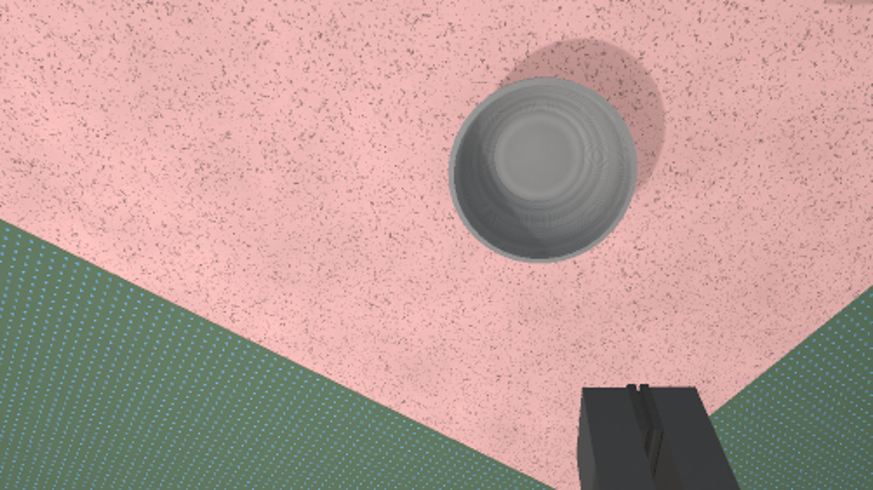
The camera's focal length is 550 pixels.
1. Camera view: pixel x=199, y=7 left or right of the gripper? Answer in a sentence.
To grasp pixel x=199, y=7, the jaws have to slide left.
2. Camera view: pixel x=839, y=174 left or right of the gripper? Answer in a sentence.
To grasp pixel x=839, y=174, the jaws have to slide right.
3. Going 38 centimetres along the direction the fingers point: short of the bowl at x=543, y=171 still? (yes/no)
no
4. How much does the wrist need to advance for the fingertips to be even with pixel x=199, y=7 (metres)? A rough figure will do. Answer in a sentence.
The approach depth from the fingertips to pixel x=199, y=7 is about 0.23 metres.
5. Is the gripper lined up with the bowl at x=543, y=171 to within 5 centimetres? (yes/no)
yes
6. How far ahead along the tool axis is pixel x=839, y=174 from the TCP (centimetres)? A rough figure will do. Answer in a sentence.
In the pointing direction, the distance still to close between the jaws and pixel x=839, y=174 is 24 centimetres.
